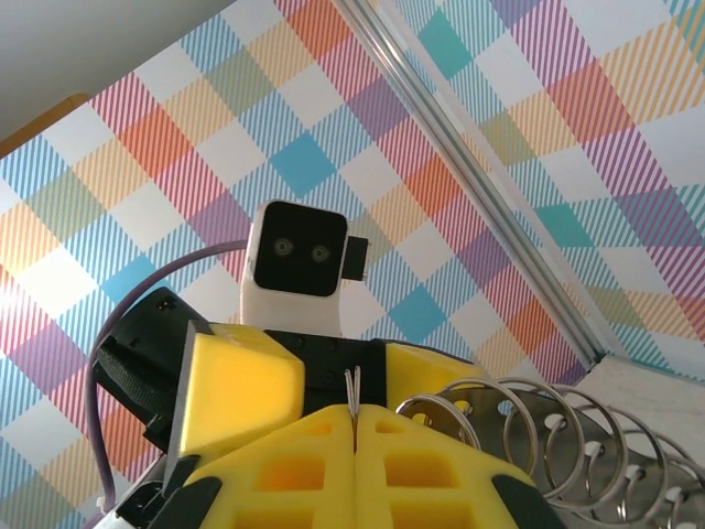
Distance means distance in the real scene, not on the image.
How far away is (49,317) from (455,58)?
763 mm

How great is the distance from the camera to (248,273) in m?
0.20

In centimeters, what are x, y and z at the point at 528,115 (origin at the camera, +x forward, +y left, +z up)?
(61.9, -26.0, 21.7)

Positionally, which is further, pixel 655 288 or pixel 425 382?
pixel 655 288

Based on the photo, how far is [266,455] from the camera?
7.1 cm

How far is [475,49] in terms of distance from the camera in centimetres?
61.8

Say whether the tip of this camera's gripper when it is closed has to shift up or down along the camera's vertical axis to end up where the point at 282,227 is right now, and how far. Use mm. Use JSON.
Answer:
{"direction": "up", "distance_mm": 53}

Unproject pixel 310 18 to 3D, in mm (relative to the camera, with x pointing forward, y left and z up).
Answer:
(753, 65, 434)

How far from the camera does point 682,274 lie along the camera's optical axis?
22.75 inches

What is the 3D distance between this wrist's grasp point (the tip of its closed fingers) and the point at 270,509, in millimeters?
36

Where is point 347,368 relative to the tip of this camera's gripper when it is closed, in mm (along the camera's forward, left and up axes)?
(103, 1, -11)

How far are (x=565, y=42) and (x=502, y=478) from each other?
56.6 centimetres

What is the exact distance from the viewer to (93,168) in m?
0.69

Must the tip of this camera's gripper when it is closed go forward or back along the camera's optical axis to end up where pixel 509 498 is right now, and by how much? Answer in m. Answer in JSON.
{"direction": "back", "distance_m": 0.035}

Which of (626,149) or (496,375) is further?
(496,375)

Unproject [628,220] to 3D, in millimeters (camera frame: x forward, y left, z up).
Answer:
(592, -388, 62)

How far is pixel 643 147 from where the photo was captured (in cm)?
49.9

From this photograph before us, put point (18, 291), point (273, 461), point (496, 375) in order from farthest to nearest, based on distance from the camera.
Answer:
point (496, 375), point (18, 291), point (273, 461)

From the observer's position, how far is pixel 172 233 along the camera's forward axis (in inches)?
28.42

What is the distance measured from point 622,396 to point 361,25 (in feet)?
2.60

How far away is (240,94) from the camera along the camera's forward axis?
29.00 inches

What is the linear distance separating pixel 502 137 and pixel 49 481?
923 millimetres

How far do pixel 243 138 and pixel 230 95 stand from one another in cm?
7.5

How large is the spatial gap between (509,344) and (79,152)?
0.85 metres

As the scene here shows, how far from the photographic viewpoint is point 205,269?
2.413 ft

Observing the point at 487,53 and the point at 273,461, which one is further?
the point at 487,53

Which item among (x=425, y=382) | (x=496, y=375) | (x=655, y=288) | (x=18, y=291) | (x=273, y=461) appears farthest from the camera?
(x=496, y=375)
